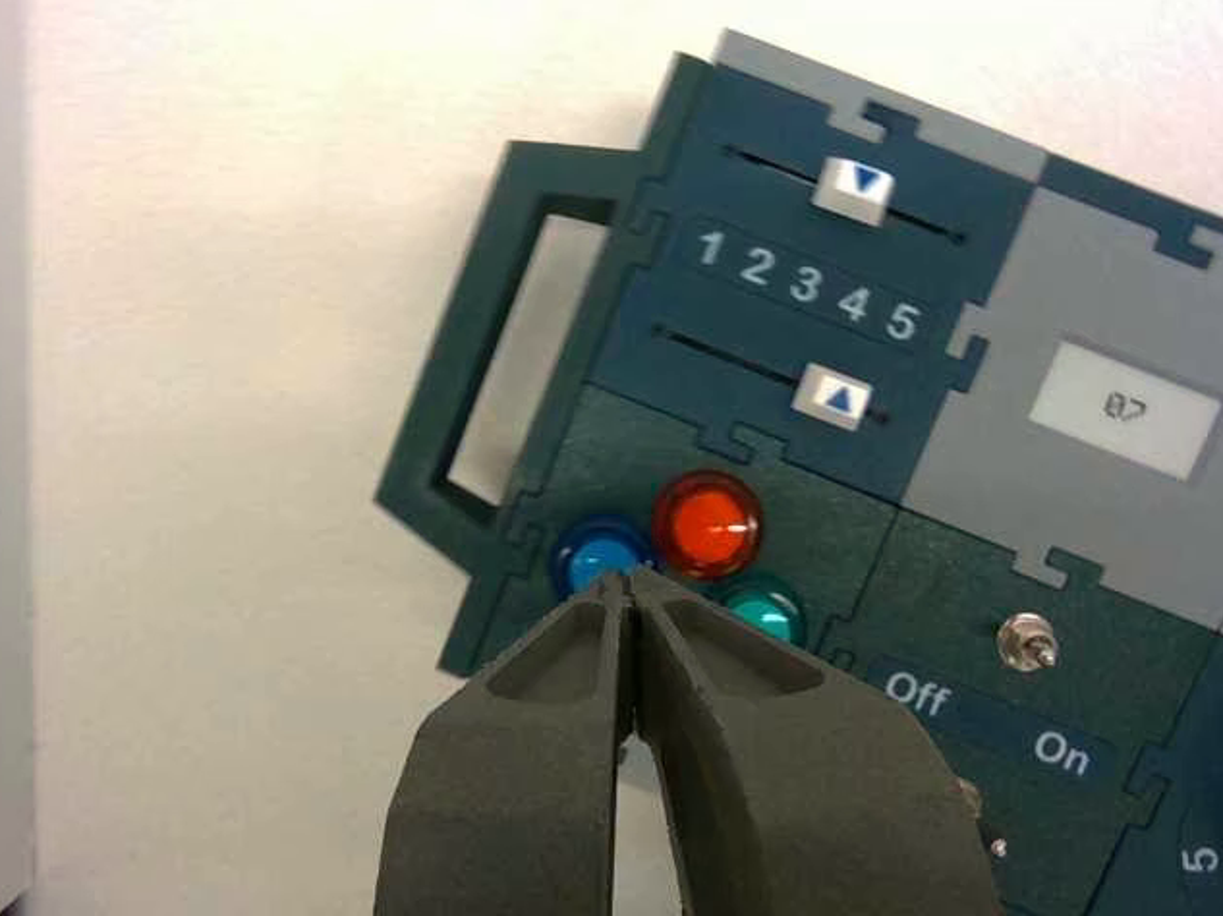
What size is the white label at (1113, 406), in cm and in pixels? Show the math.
Physical size ~ 4.6 cm
Edge pixels: (1045, 379), (1203, 442)
Apparent size = sqrt((1203 - 1045)**2 + (442 - 379)**2) = 170 px
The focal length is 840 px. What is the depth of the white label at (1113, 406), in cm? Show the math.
Depth = focal length * physical size / apparent size = 840 * 4.6 / 170 = 22.7 cm
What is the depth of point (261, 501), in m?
0.35
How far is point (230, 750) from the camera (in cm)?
36.0
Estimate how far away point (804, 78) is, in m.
0.23
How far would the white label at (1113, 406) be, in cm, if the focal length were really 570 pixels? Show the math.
Depth = focal length * physical size / apparent size = 570 * 4.6 / 170 = 15.4 cm
